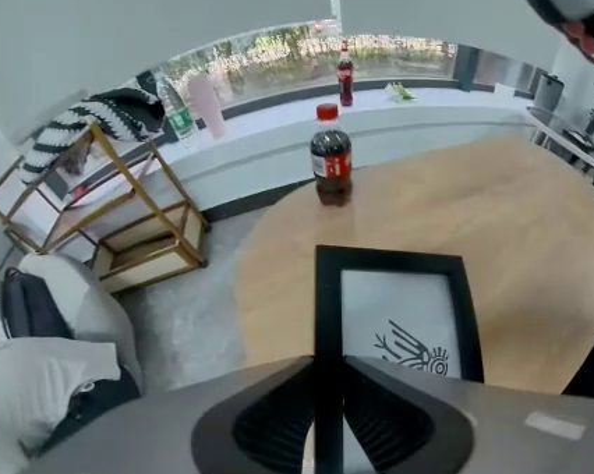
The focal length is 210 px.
- the round wooden worktop at (x=519, y=218)/the spot at pixel (x=159, y=126) closer to camera: the round wooden worktop at (x=519, y=218)
- the spot at pixel (x=416, y=137) → the spot at pixel (x=154, y=273) length: 141 cm
- small cola bottle (x, y): (x=331, y=166)
